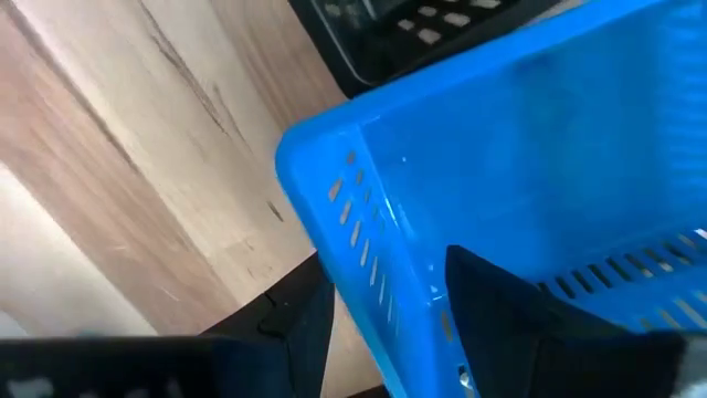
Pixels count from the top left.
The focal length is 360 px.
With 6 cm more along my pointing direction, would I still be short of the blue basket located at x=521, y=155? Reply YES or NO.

NO

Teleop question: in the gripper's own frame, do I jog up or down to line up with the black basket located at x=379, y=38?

up

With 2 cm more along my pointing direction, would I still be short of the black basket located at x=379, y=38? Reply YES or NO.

YES

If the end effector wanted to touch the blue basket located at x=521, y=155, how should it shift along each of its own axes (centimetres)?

4.9 cm right, 2.4 cm up, 3.6 cm forward

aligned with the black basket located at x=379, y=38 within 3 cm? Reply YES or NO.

NO

